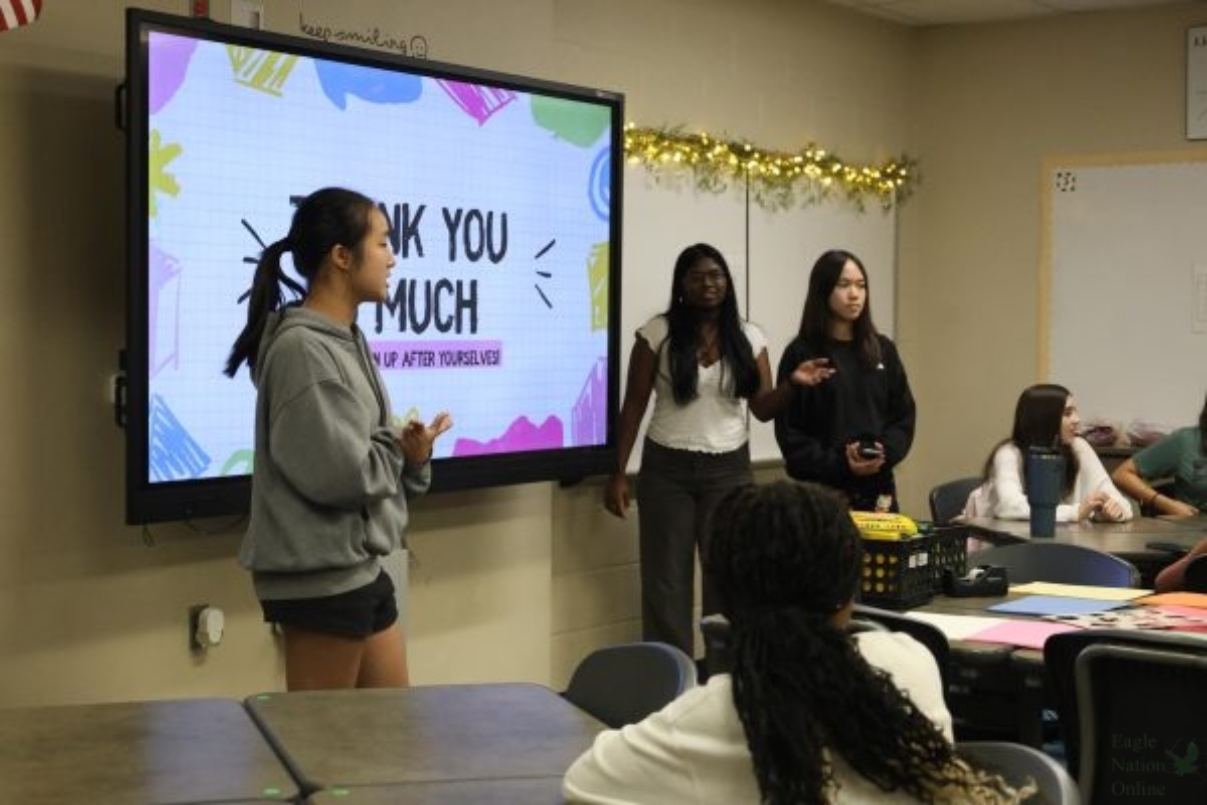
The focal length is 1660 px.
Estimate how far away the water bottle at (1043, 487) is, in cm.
482.0
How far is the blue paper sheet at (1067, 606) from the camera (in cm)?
360.9
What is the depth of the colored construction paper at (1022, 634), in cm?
329.3
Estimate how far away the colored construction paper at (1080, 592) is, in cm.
384.0
